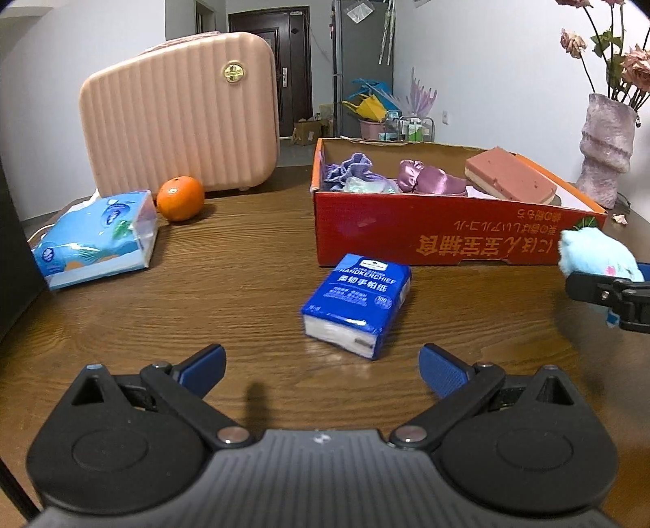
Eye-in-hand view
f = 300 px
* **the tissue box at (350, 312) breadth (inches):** 2.1
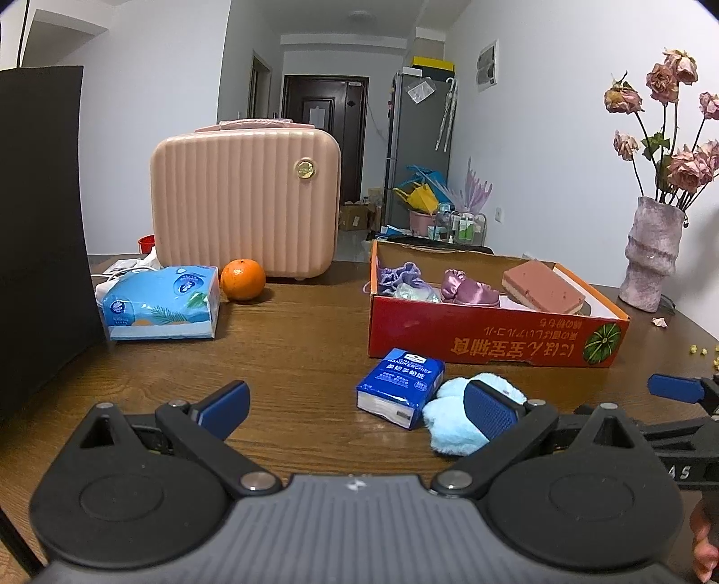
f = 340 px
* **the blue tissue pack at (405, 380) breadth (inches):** 2.2
